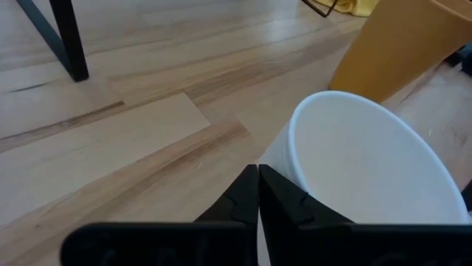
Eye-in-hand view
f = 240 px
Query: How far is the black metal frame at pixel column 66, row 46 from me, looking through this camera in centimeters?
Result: about 16.4 cm
